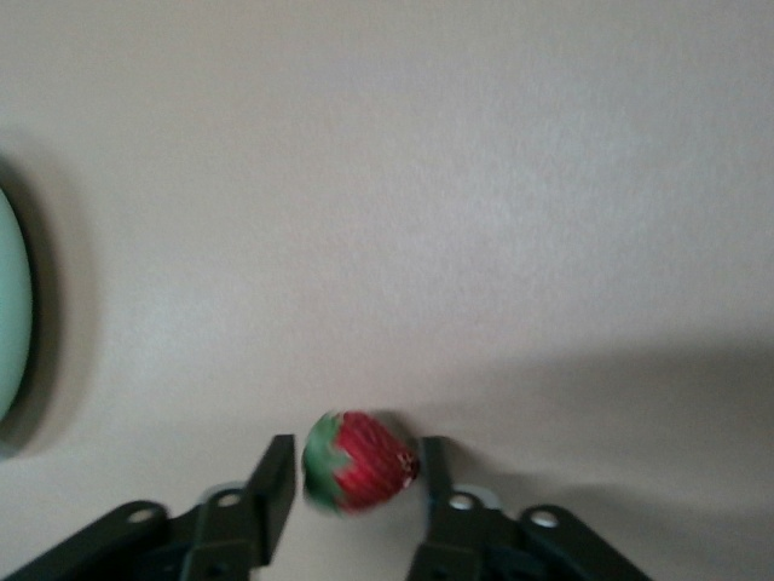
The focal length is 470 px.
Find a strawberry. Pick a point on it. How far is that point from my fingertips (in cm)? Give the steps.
Where the fingertips would meet: pixel (359, 462), depth: about 16.4 cm
Strawberry: pixel (358, 465), depth: about 13.4 cm
Forward = object depth - fingertip depth = 13.4 - 16.4 = -3.0 cm
Right of the fingertips: about 0.2 cm
Down from the fingertips: about -1.0 cm
Distance = sqrt(forward^2 + right^2 + down^2) = sqrt((-3.0)^2 + 0.2^2 + (-1.0)^2) = 3.2 cm
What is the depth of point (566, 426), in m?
0.139
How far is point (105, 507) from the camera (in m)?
0.238
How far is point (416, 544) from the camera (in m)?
0.162
